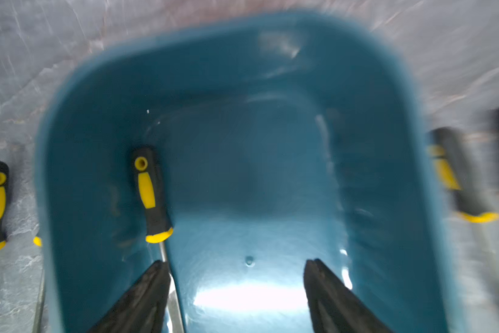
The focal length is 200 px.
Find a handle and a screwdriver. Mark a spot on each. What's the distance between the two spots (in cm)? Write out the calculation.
Handle: at (144, 159), depth ≈ 13.4 cm
Screwdriver: at (455, 171), depth ≈ 13.1 cm
Offset in the image plane ≈ 20.3 cm
Depth offset = 13.4 - 13.1 = 0.3 cm
Distance = √(offset in the image plane² + depth offset²) = √(20.3² + 0.3²) = 20.3 cm
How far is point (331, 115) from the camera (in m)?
0.131
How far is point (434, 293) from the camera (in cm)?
8.6
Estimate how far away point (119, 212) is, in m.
0.126
